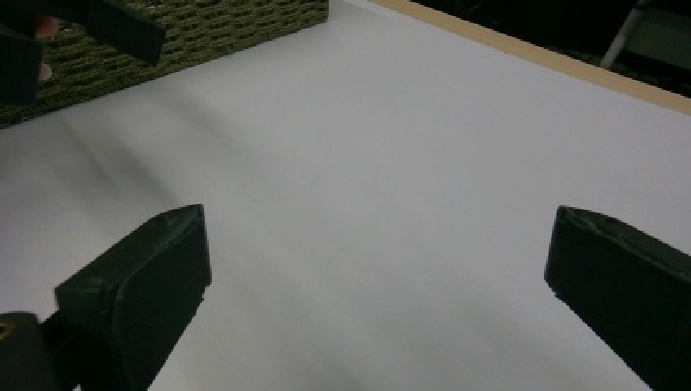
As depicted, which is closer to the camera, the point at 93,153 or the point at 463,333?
the point at 463,333

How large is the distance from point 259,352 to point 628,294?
0.446 feet

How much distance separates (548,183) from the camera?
237mm

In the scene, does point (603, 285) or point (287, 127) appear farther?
point (287, 127)

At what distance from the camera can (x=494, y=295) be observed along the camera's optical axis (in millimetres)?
179

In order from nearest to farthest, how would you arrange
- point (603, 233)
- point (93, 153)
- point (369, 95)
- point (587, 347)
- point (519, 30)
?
point (603, 233), point (587, 347), point (93, 153), point (369, 95), point (519, 30)

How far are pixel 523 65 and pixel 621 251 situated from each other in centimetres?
34.1

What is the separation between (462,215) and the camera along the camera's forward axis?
21.5cm

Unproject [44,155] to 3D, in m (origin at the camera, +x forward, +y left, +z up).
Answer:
(0.243, 0.208, 0.027)

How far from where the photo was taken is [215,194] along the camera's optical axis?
22.1 cm

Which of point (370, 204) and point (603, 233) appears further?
point (370, 204)

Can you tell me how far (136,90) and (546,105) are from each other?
355mm

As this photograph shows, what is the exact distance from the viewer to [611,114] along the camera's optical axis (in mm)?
297

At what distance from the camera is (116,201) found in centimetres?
21.6

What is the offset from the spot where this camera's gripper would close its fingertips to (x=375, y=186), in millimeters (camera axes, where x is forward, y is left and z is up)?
(117, -11, 12)

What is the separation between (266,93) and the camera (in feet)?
0.995

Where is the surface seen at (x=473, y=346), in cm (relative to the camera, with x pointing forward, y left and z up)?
(16.1, -5.9, -6.9)

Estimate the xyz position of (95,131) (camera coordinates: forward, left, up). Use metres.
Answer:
(0.263, 0.186, 0.048)

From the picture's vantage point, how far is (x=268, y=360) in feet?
0.501

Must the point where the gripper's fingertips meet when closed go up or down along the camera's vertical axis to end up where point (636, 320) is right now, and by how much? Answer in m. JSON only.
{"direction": "down", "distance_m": 0.018}

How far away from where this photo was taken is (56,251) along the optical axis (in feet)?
0.623

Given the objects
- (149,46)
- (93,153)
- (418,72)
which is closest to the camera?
(149,46)

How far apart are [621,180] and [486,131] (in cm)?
9.5

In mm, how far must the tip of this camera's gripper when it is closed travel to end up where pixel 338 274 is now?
79

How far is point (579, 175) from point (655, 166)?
61 mm

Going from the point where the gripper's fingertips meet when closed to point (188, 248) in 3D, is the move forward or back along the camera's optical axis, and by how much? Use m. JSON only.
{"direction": "back", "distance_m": 0.036}

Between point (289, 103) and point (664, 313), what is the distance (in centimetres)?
27.1
